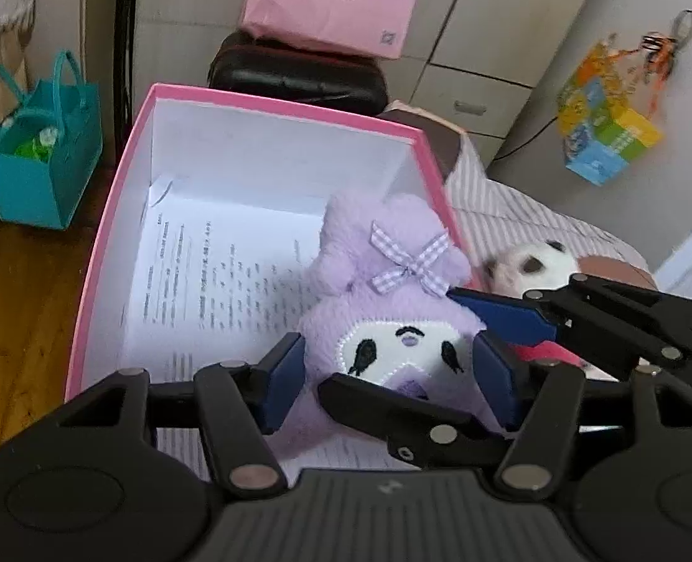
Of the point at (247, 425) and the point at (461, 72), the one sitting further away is the point at (461, 72).
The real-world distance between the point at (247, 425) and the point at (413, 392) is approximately 7.4 centimeters.
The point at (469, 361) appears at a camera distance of 14.5 centimeters.
